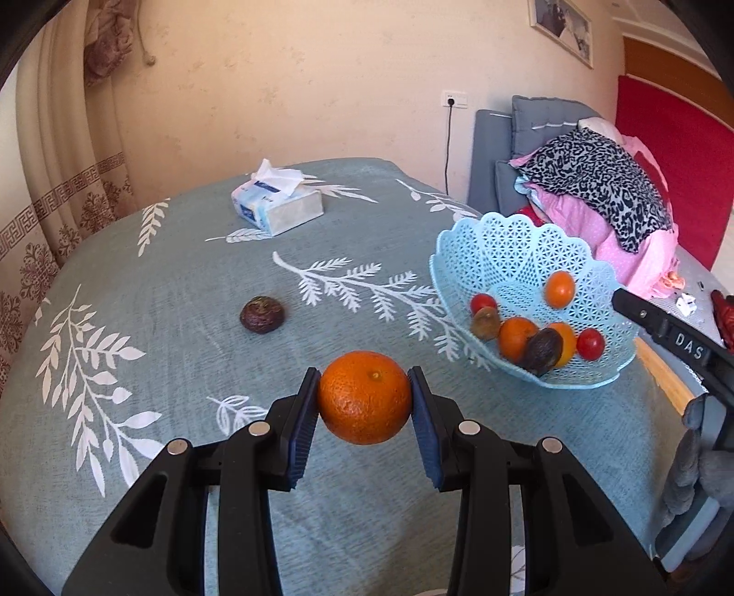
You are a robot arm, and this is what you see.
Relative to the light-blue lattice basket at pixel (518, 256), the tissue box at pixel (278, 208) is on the left in the image.
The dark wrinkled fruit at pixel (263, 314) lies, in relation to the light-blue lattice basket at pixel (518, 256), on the left side of it in the image.
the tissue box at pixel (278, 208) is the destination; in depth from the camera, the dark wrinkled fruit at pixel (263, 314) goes farther
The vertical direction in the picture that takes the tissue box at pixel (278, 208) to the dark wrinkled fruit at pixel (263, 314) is down.
